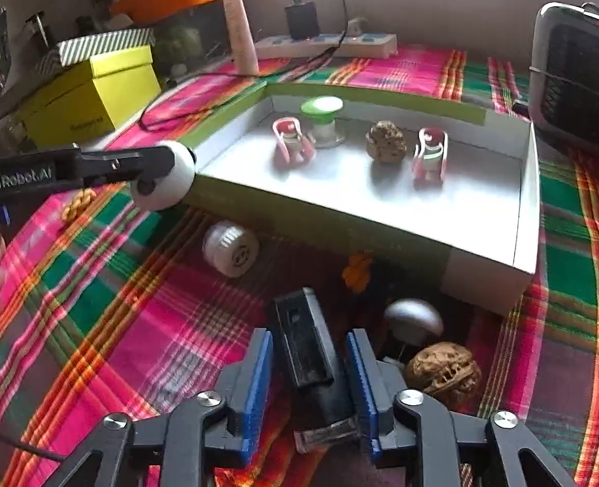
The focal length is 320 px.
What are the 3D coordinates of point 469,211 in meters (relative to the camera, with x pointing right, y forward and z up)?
(0.103, 0.172, 0.020)

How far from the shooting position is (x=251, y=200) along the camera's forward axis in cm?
16.9

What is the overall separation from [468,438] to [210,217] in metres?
0.195

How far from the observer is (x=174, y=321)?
6.32 inches

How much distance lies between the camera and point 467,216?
0.170 m

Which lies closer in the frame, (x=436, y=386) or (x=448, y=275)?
(x=436, y=386)

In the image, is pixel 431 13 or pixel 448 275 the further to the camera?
pixel 431 13

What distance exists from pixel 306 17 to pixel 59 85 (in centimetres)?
42.2

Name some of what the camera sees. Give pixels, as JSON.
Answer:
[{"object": "white tray", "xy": [527, 202]}]

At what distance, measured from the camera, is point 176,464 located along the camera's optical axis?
0.168 feet

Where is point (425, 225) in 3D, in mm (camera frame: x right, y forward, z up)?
(72, 171, 11)

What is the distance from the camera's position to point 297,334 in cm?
11.3

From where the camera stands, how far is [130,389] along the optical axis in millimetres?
136

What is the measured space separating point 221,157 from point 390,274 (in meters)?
0.185

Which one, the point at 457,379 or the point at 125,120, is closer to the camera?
the point at 457,379

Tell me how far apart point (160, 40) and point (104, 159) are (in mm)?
572

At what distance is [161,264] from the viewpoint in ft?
0.629

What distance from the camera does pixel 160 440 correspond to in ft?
0.204
